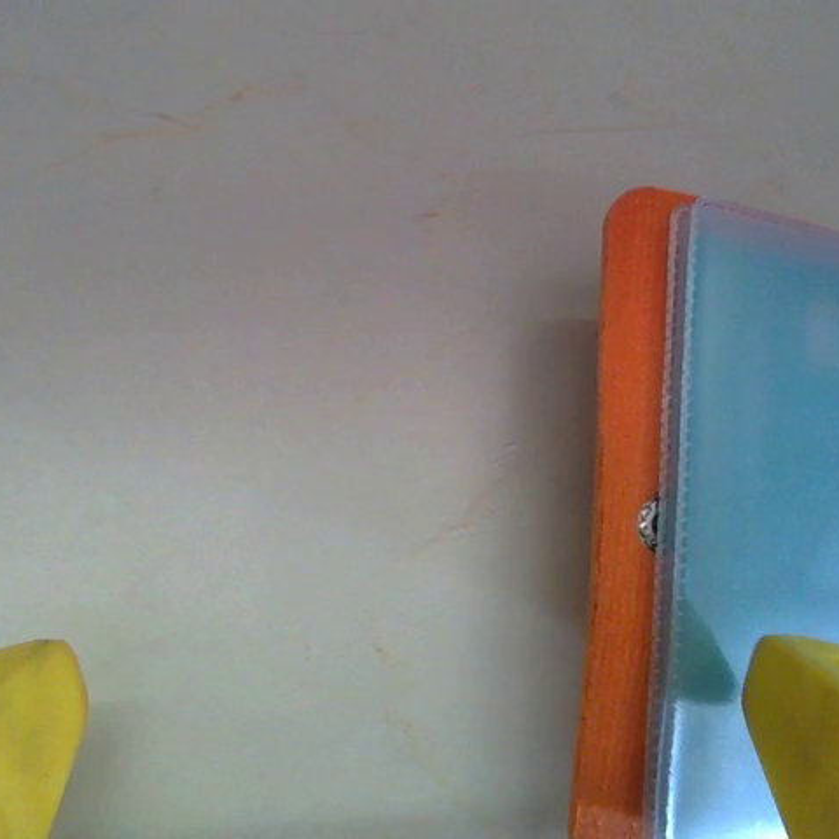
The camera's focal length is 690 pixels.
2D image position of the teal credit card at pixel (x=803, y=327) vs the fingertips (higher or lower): Higher
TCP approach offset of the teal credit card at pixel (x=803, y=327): 2.9 cm
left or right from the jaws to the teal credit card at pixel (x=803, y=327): Right
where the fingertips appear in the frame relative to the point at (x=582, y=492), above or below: Below
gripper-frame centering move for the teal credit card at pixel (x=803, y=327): 5.8 cm to the right, 4.0 cm up
